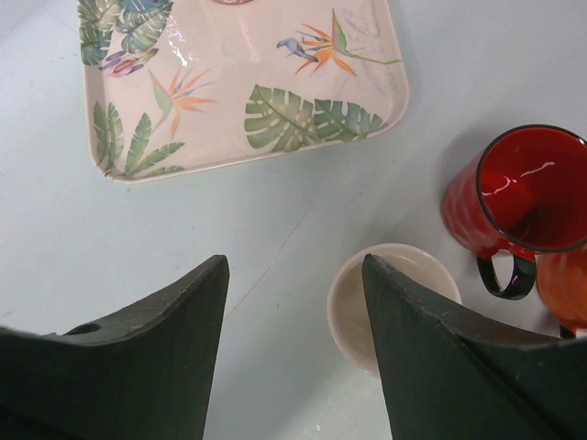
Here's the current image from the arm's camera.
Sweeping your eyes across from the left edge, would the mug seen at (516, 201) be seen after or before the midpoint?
After

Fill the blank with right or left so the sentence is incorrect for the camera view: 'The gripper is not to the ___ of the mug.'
Left

